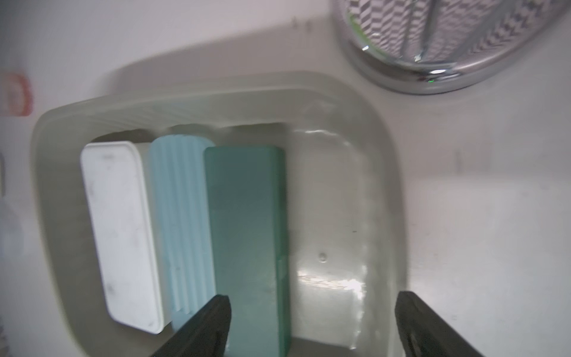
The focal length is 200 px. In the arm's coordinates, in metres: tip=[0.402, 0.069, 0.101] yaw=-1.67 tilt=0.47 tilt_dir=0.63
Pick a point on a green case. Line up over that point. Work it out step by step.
Green case: pixel (244, 170)
Where the gripper would land: (329, 231)
Error right in the picture ≈ -0.065 m
Error up in the picture ≈ 0.052 m
Picture right, in the arm's axes = (cos(yaw), sin(yaw)) = (cos(-1.67), sin(-1.67)) = (-0.099, -0.995)
Picture up, in the arm's axes = (-sin(yaw), cos(yaw)) = (0.995, -0.099)
Move = error right × picture right + error up × picture up = -0.065 × (-0.099, -0.995) + 0.052 × (0.995, -0.099) = (0.058, 0.060) m
New position = tip + move = (0.402, 0.069) + (0.058, 0.060) = (0.460, 0.129) m
Distance to move = √(0.058² + 0.060²) = 0.083 m
Lined up before moving (within 0.02 m)? 0.083 ≥ 0.02, so no
